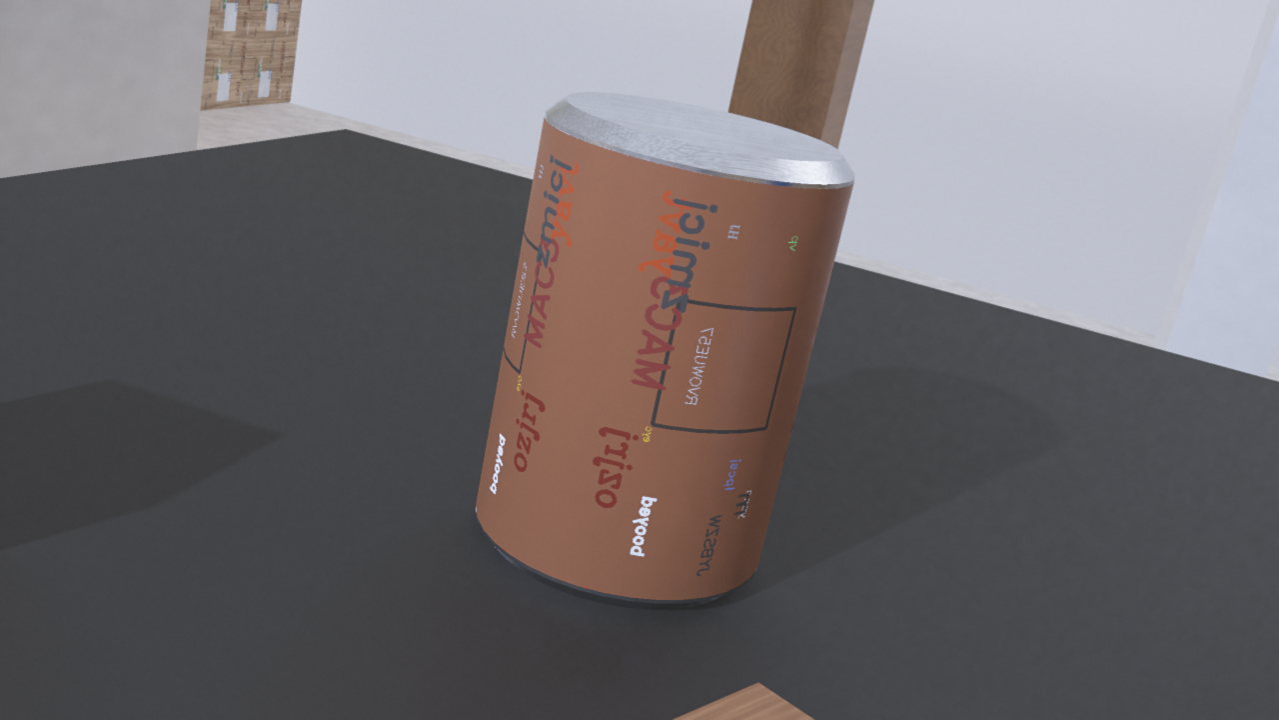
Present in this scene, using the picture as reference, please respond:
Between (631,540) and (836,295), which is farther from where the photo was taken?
(836,295)

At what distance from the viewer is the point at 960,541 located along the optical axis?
39.2 centimetres

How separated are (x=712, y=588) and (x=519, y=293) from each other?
0.084 metres

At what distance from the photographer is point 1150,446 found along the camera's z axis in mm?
518

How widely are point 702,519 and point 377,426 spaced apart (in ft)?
0.401

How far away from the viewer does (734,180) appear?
279 millimetres

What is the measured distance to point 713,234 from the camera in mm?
282

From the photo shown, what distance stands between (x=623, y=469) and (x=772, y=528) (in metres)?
0.088

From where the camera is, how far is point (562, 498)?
30.5 centimetres

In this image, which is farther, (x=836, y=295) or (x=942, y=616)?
(x=836, y=295)

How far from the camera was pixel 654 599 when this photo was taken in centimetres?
31.0

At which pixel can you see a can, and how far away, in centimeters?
(656, 346), 29.0 centimeters

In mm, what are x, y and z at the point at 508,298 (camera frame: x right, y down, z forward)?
(-53, -25, 534)

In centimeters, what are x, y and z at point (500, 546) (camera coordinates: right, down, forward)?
(-3.3, 4.5, 32.0)

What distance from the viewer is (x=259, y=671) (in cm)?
26.1

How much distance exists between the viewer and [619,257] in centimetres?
28.6

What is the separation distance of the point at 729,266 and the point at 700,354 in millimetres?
21

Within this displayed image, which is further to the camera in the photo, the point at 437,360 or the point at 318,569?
the point at 437,360
